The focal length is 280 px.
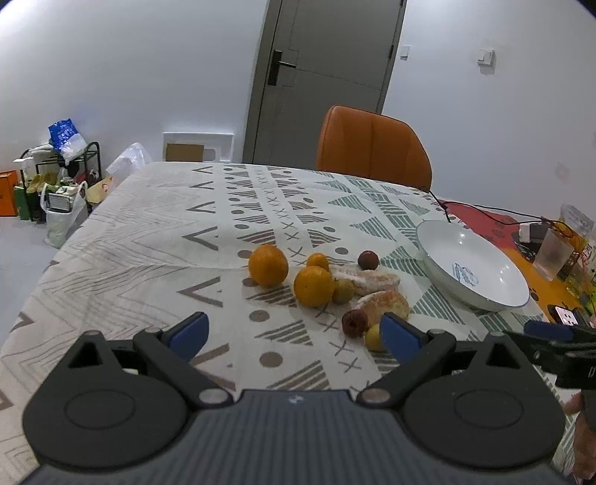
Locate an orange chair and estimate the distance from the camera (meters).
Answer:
(373, 144), 0.884 meters

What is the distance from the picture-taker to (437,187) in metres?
1.237

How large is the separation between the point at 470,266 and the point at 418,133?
1253 mm

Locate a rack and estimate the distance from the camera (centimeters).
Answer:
(98, 163), 141.0 centimeters

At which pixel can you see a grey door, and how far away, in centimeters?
[324, 75], 148.3 centimeters

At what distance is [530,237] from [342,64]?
1.491m

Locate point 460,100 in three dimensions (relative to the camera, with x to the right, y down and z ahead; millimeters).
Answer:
(788, -707, 1007)

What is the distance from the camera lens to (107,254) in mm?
257

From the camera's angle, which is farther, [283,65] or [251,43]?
[283,65]

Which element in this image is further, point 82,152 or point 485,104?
point 82,152

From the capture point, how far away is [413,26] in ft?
3.987

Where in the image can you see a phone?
[566,315]

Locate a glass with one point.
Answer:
[555, 254]

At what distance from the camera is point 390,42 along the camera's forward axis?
1.396 m

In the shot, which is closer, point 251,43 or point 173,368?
point 173,368

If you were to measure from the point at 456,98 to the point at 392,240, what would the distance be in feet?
3.763

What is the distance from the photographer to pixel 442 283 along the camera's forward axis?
0.308 meters

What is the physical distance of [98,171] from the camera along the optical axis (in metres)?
1.440

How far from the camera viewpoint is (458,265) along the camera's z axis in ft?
1.237

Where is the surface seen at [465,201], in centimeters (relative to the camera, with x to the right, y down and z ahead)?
(76.3, -21.4, 106.1)

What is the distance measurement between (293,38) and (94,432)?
1.817 m

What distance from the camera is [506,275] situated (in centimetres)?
34.7
